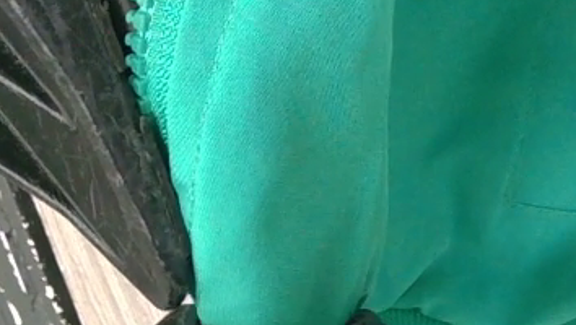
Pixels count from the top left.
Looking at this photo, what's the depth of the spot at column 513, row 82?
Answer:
About 17.8 centimeters
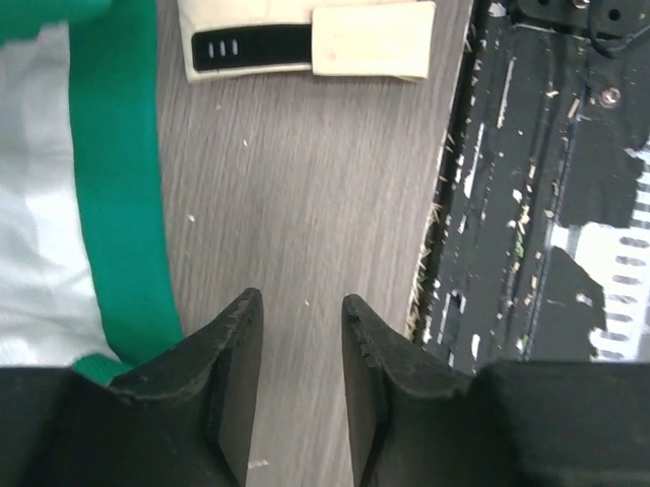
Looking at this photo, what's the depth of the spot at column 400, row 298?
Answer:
About 24.8 centimeters
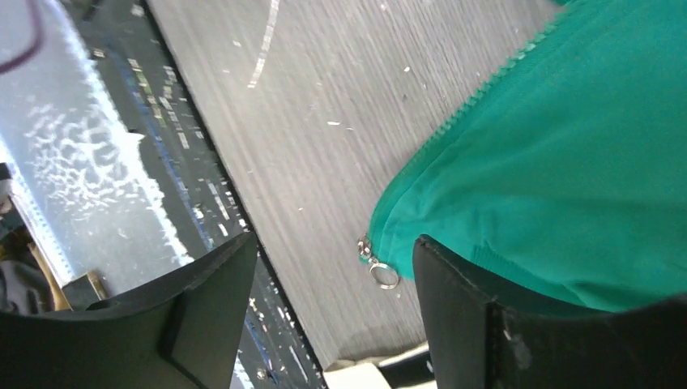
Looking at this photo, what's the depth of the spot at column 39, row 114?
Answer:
About 44.9 centimeters
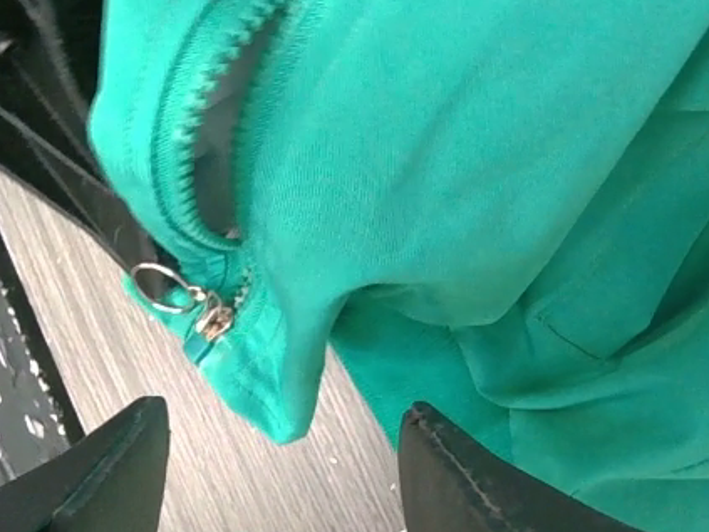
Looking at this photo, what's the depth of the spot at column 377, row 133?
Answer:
About 13.1 centimeters
